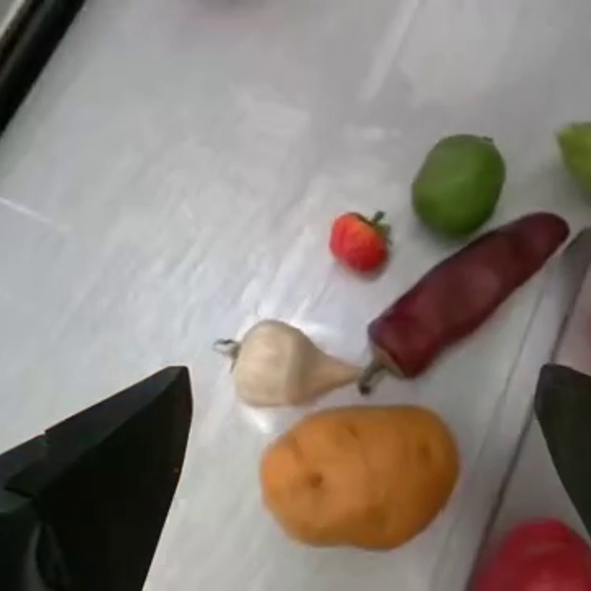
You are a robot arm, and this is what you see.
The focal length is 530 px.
Operator: Hauling the green lime at 458,183 over to the white bulb at 279,365, which side of the green lime at 458,183 is the trailing side, left or right?
(1) left (2) right
Robot: (2)
Operator: If you edit the photo so the white bulb at 279,365 and the green lime at 458,183 trade places, would the white bulb at 279,365 then be on the right or left of the green lime at 458,183?
(1) right (2) left
Robot: (1)
Operator: In pixel coordinates with the origin at the top-left and y increasing downward, which has the larger y value: the green lime at 458,183 or the white bulb at 279,365?
(1) the white bulb (2) the green lime
Robot: (1)
